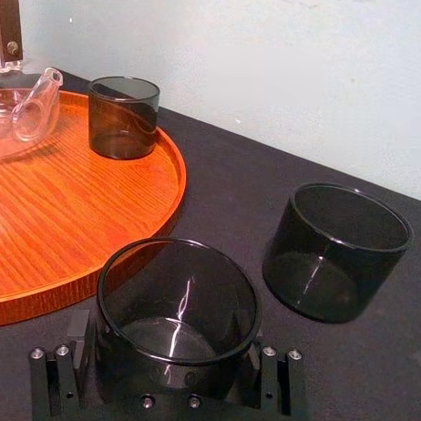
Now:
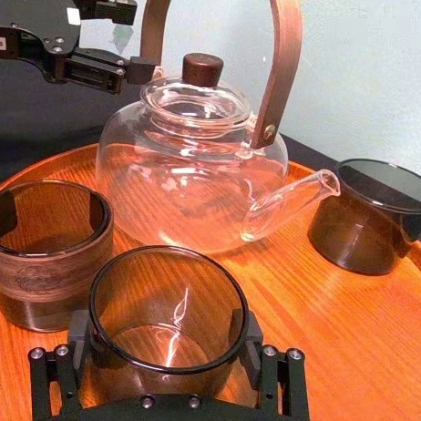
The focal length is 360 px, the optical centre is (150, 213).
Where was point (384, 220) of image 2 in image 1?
[122, 115]
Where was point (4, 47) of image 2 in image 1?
out of view
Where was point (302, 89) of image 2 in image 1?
[104, 45]
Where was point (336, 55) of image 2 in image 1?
[120, 12]
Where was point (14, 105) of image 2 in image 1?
out of view
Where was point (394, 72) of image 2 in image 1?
[158, 22]
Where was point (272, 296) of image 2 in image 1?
[47, 183]
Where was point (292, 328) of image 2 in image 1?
[56, 199]
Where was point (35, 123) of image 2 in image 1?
out of view
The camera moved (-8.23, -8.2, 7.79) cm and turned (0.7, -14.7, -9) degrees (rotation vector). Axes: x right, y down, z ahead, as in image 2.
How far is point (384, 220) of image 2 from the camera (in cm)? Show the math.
In image 1: (122, 115)
Lens distortion: small
Without the rotation = (122, 115) rotated by (-0.7, 14.7, 9) degrees = (230, 122)
Shift in x = 230 - 384 = -154 px
Pixels from centre = 230 - 150 = 80 px
Depth = (focal length × move right - pixels from centre × move ahead) / shift = (360 × (-8.23) - 80 × 7.79) / (-154) = (-2962.8 - 623.2) / (-154) = -3586 / (-154) = 23.3 cm
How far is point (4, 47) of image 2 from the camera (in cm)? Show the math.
In image 1: out of view, so can't triangulate
Depth ≈ 24.6 cm
